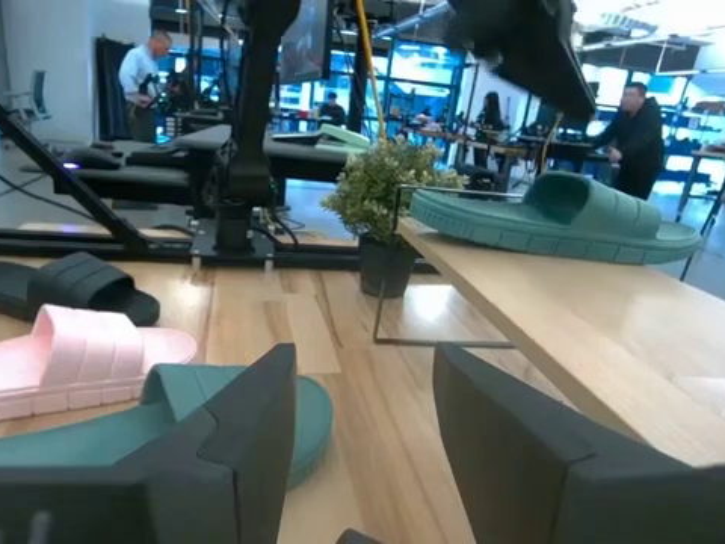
* **point [331, 469] depth value:** 35 centimetres
* **camera range to point [632, 231]:** 43 centimetres
* **straight-line distance point [632, 231] to point [331, 469]:** 32 centimetres
* **point [260, 281] distance from lens:** 69 centimetres
* **true distance point [414, 325] to point [443, 82]:** 422 centimetres
* **point [414, 325] minus point [612, 231] depth:** 19 centimetres
* **point [443, 82] range from camera:** 440 centimetres
* **point [227, 490] camera depth:** 5 centimetres
